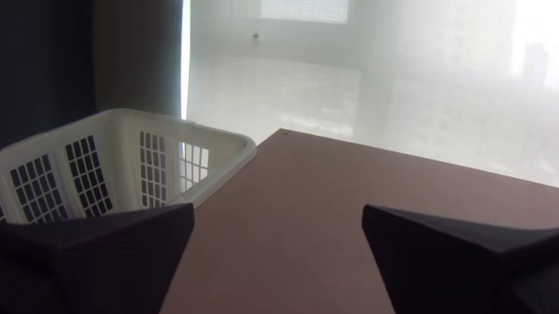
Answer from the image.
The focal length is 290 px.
Is the surface at <467, 46> set back farther from the camera than the surface at <137, 246>? (yes/no)
Yes.
Is the surface at <287, 99> set back farther from the camera than the surface at <138, 124>? (yes/no)
Yes.
Is the surface at <284, 272> set back farther from the camera than the surface at <223, 116>? (yes/no)
No.
What's the range from the camera to the surface at <281, 130>? (Unit: centimetres) Roughly is fine.
55 cm.
How far would I have to move to get from the surface at <467, 46> to the surface at <137, 246> in a straight line? (Unit: centimetres) Roughly is fine.
69 cm.
